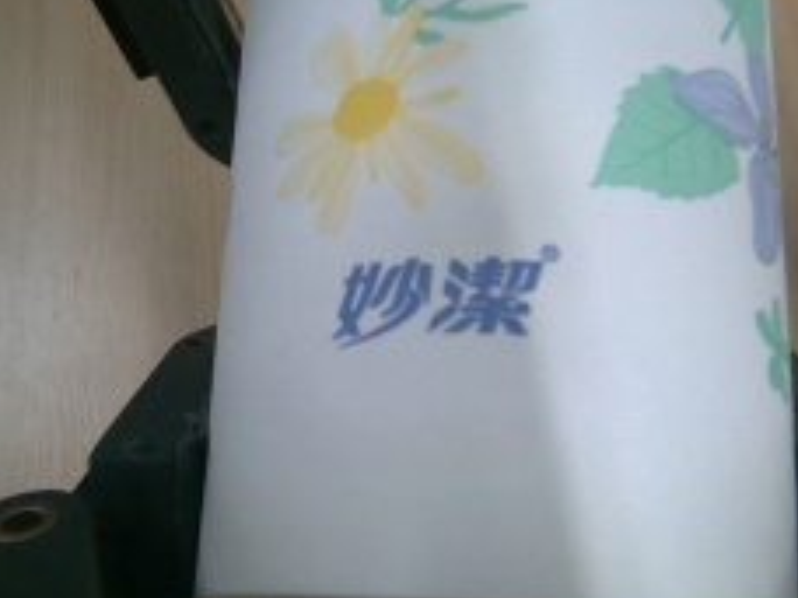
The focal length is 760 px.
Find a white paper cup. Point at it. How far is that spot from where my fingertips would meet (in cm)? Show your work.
Where the fingertips would meet: pixel (461, 372), depth ~ 11.2 cm
White paper cup: pixel (502, 463), depth ~ 5.9 cm
Ahead = object depth - fingertip depth = 5.9 - 11.2 = -5.3 cm
Right of the fingertips ~ -0.1 cm
Down from the fingertips ~ 0.4 cm
Straight-line distance = sqrt(ahead**2 + right**2 + down**2) = sqrt((-5.3)**2 + (-0.1)**2 + 0.4**2) = 5.3 cm
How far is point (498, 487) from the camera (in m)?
0.059
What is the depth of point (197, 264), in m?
0.192
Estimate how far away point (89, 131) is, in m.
0.203
